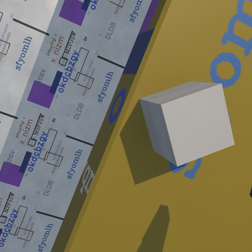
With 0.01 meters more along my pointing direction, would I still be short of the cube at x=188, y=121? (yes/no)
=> yes
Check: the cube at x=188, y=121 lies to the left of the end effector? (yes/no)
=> no
